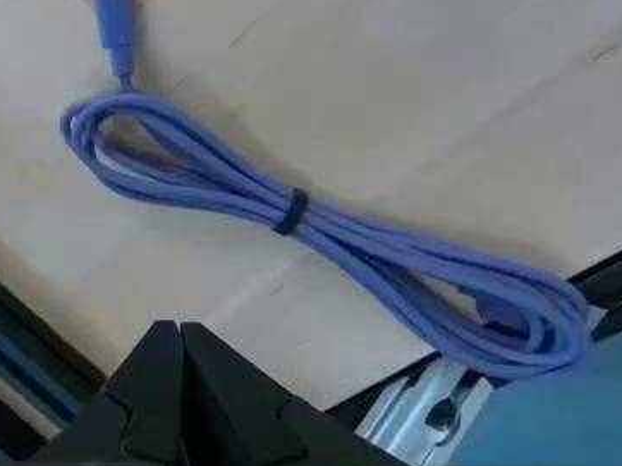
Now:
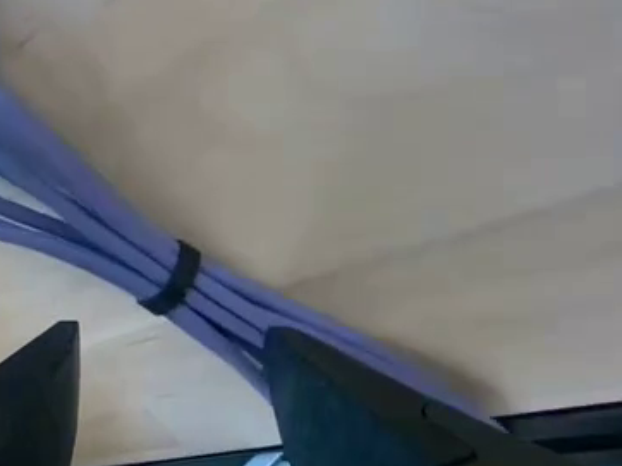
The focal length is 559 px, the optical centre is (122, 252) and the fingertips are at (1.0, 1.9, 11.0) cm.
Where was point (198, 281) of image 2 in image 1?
[311, 207]
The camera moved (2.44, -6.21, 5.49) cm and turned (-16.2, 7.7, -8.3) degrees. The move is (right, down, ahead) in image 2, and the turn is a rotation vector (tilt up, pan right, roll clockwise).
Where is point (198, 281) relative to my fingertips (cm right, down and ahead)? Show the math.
In image 1: (311, 207)
Lens distortion: small
Corrected for the turn = (311, 207) rotated by (16.2, -7.7, 8.3) degrees = (255, 69)
Parallax in y = 69 - 281 = -212 px
Pixels from centre = 69 - 252 = -183 px
Depth = (focal length · move down - pixels from centre · move ahead) / parallax = (559 · (-6.21) - (-183) · 5.49) / (-212) = (-3471.39 - (-1004.67)) / (-212) = -2466.72 / (-212) = 11.6 cm
Right of the camera = (x - centre x) · depth / focal length = (198 - 122) · 11.6 / 559 = 1.6 cm
Down from the camera = (y - centre y) · depth / focal length = (281 - 252) · 11.6 / 559 = 0.6 cm
From the fingertips = (right, down, depth) - fingertips = (1.6, 0.6, 11.6) - (1.0, 1.9, 11.0) = (0.6, -1.3, 0.6) cm
Would the fingertips close on that exact spot? maybe
